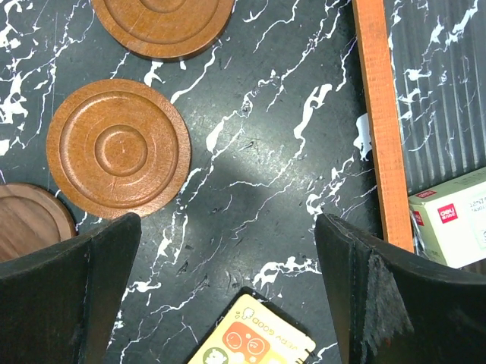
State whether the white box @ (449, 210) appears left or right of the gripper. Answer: Right.
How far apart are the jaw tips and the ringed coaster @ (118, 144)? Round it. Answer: ~13 cm.
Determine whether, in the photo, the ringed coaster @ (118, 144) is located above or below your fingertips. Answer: Above.
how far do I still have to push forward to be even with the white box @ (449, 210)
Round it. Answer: ~4 cm.
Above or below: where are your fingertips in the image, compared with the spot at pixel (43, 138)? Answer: Below.
